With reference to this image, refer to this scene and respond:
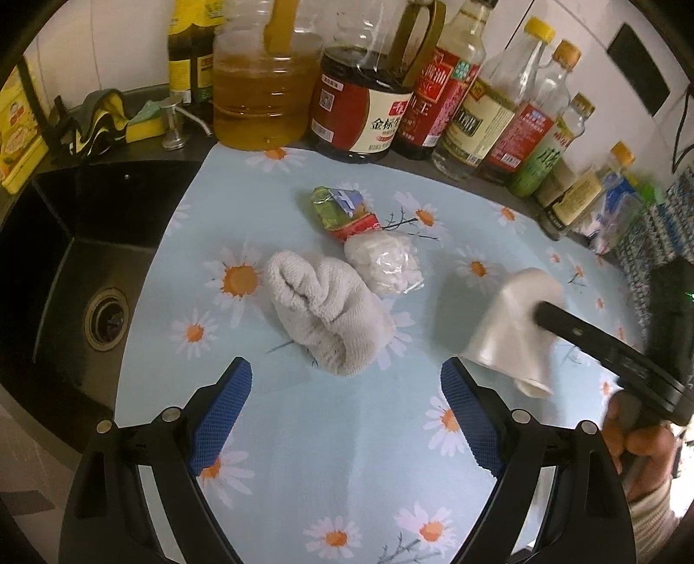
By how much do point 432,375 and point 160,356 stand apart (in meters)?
0.203

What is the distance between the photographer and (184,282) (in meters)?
0.178

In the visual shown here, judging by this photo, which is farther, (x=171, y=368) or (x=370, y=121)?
(x=370, y=121)

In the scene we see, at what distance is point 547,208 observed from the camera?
31.1 centimetres

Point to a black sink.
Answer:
(65, 278)

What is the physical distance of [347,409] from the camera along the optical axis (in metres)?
0.169

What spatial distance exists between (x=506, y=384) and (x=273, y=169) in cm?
30.5

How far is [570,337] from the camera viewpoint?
5.68 inches

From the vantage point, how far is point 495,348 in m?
0.168

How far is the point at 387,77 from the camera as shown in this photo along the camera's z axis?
184 millimetres

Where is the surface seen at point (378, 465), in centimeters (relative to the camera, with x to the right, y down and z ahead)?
(2.1, 12.1, 15.6)

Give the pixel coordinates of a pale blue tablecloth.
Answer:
(330, 456)

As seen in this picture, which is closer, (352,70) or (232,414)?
(232,414)

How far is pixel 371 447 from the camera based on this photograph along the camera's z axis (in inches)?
6.33

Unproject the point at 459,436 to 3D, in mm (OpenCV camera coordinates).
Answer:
(88, 115, 176)

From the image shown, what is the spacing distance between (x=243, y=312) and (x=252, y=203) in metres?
0.103

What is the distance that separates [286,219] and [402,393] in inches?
6.69

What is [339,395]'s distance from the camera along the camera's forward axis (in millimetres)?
172

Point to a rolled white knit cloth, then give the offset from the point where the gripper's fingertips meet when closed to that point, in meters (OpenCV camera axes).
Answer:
[325, 317], offset (-0.012, -0.020, 0.014)

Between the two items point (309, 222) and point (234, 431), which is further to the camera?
point (309, 222)
